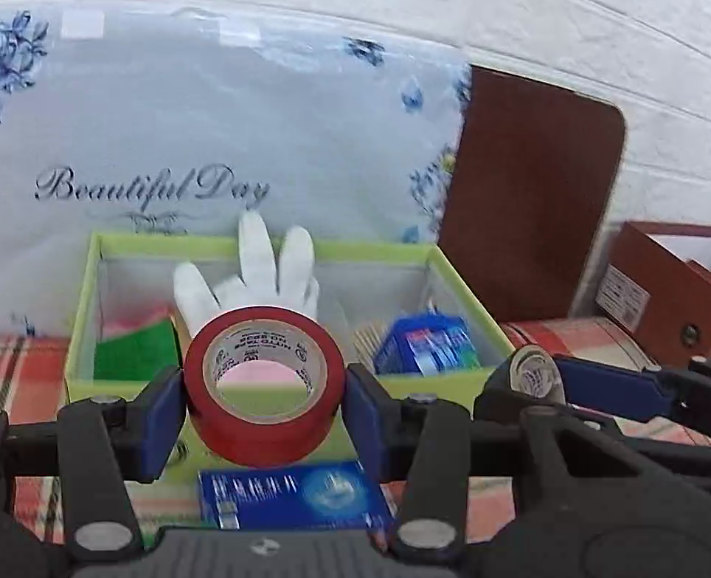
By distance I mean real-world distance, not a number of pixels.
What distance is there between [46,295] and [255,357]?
0.306m

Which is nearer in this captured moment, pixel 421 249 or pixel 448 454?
pixel 448 454

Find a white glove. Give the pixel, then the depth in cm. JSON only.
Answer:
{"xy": [263, 275], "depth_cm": 39.1}

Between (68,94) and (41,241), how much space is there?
0.373 feet

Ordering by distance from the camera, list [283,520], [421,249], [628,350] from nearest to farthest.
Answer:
1. [283,520]
2. [421,249]
3. [628,350]

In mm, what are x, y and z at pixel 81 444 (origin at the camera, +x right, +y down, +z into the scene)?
(-44, 27, 81)

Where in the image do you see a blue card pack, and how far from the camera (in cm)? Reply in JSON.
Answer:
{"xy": [298, 497], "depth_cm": 30.5}

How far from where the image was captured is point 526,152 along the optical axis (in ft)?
1.534

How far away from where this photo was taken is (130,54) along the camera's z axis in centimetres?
31.3

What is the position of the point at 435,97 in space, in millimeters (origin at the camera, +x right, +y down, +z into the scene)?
(66, -147, 408)

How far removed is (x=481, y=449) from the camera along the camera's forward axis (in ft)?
0.324

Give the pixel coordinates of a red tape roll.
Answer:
[263,386]

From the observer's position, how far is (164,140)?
0.352m

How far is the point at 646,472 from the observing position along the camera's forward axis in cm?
7.9

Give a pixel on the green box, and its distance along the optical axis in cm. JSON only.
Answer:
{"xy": [82, 305], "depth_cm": 29.9}

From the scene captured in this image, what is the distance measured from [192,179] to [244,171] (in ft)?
0.127

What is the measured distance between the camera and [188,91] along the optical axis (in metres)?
0.340

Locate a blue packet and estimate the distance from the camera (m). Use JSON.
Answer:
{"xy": [427, 342], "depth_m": 0.349}

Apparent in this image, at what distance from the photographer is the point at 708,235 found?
0.677 m

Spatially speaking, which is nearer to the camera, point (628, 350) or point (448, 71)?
point (448, 71)

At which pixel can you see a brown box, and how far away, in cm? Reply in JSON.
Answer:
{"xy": [703, 290], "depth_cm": 47.7}

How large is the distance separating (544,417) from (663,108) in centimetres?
58.4

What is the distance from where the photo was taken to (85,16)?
0.294m
